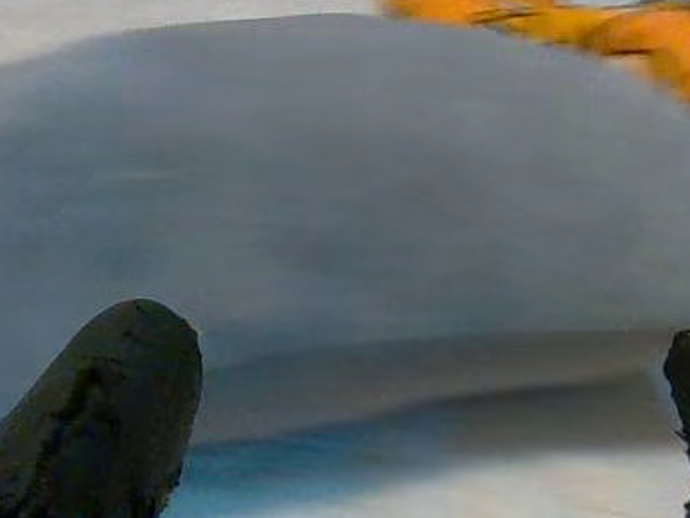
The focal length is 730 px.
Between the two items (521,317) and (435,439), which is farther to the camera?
(435,439)

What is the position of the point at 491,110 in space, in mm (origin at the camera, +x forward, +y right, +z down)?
(258, 52, -52)

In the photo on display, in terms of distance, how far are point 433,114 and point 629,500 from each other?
181mm

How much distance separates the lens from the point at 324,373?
22.4 cm

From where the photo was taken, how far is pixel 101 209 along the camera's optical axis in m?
0.213

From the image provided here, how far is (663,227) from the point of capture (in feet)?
0.837

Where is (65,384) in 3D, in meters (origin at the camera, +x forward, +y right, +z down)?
(0.074, -0.028, 0.013)

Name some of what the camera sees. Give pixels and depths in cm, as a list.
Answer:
- pillow (327, 164): 22.9 cm

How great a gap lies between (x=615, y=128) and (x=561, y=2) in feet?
2.236

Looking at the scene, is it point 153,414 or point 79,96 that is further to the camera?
point 79,96

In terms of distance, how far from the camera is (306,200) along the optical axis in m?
0.224

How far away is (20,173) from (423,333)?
12.8 centimetres

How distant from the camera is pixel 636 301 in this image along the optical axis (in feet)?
0.810

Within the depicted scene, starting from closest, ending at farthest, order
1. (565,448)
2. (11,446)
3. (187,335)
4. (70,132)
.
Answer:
(11,446)
(187,335)
(70,132)
(565,448)

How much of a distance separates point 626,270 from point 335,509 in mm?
146

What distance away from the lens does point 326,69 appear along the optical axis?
25.8cm

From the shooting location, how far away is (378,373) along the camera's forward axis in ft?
0.754

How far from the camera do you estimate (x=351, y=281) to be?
0.725 feet
